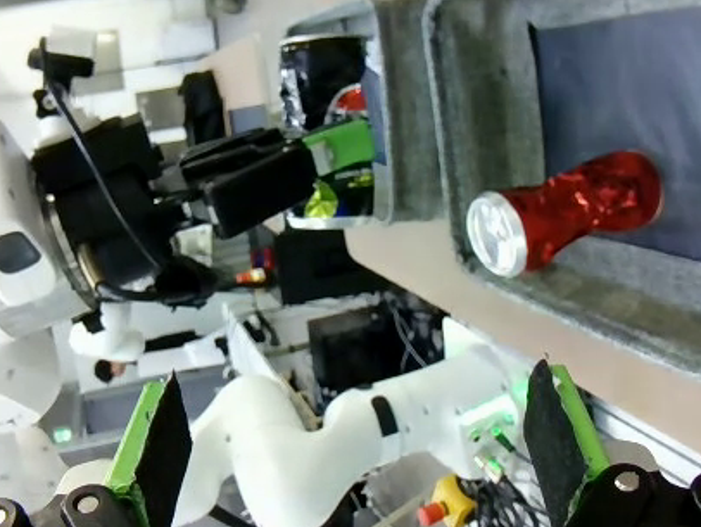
Am I right that the point at x=35, y=363 is closer to the camera than the point at x=304, y=234, or not? Write 1 for yes and 0 for no. 1
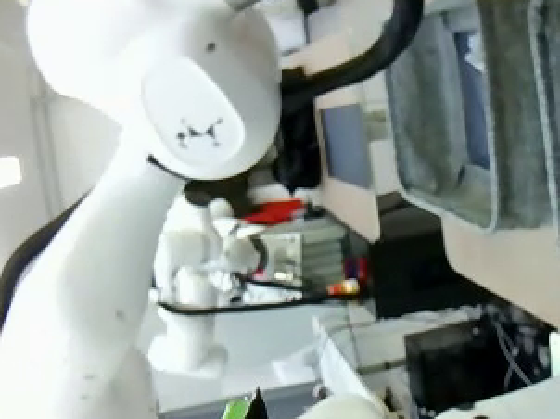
Am I right that the point at x=353, y=282 is closer to the camera than the point at x=154, y=152, or not? Write 1 for yes and 0 for no. 0
